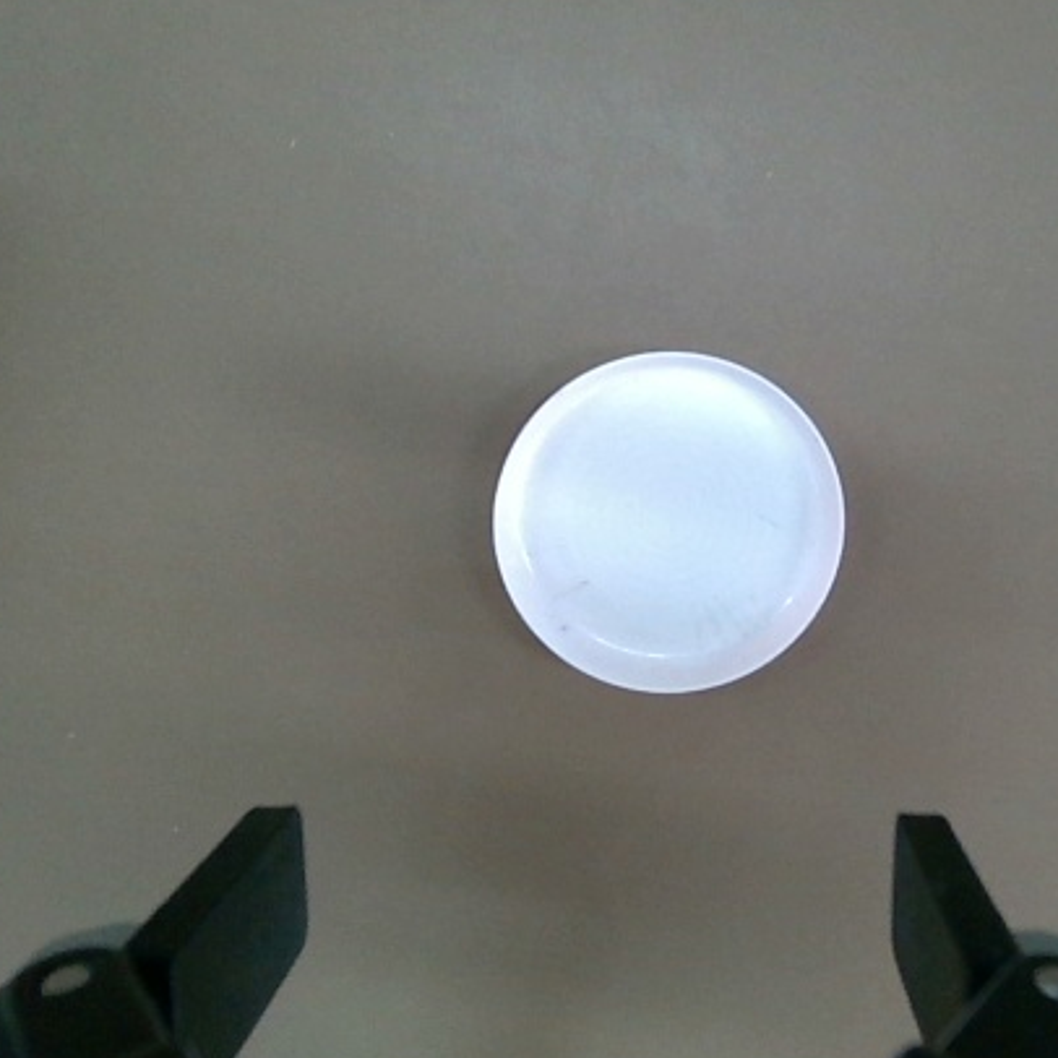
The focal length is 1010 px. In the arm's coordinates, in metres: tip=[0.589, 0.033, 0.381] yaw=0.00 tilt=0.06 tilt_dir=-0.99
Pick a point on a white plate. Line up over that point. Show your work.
White plate: pixel (671, 522)
Spot straight below the gripper: (624, 463)
Gap right in the picture ≈ 0.025 m
Gap up in the picture ≈ -0.034 m
Picture right, in the arm's axes = (cos(yaw), sin(yaw)) = (cos(0.00), sin(0.00)) = (1.000, 0.000)
Picture up, in the arm's axes = (-sin(yaw), cos(yaw)) = (0.000, 1.000)
Move = gap right × picture right + gap up × picture up = 0.025 × (1.000, 0.000) + (-0.034) × (0.000, 1.000) = (0.025, -0.034) m
Target = tip + move = (0.589, 0.033) + (0.025, -0.034) = (0.614, -0.001) m
Length of the move = √(0.025² + (-0.034)²) = 0.042 m
Lined up already (within 0.02 m)? 0.042 ≥ 0.02, so no
